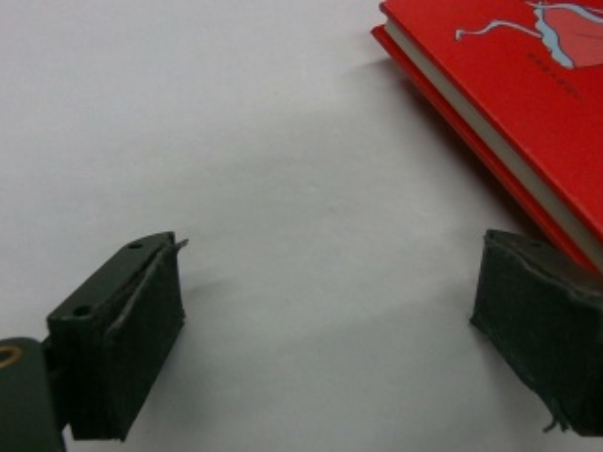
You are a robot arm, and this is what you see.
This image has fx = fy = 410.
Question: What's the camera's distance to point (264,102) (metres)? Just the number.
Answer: 0.137

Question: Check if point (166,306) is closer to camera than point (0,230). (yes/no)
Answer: yes

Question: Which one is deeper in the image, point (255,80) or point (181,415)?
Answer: point (255,80)

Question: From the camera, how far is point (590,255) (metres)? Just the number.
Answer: 0.093

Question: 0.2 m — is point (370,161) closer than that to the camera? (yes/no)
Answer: yes

